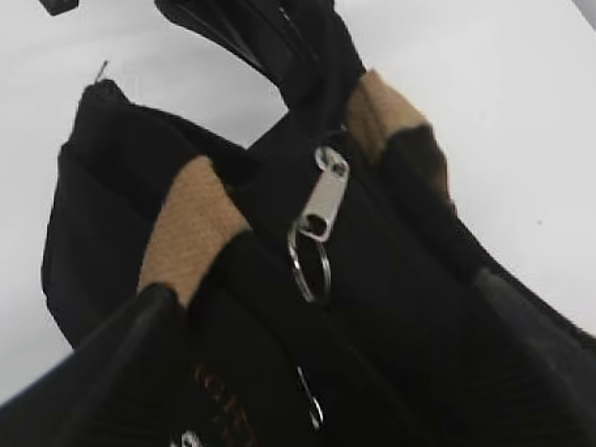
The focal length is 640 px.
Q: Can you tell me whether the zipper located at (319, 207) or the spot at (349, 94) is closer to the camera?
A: the zipper located at (319, 207)
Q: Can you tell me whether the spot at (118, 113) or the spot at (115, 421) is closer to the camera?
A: the spot at (115, 421)
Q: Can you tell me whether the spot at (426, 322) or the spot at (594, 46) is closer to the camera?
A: the spot at (426, 322)
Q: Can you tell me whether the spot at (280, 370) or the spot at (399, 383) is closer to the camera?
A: the spot at (399, 383)
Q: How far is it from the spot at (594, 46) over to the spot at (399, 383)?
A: about 419 millimeters
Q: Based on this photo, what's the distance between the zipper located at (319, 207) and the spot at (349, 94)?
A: about 56 millimeters
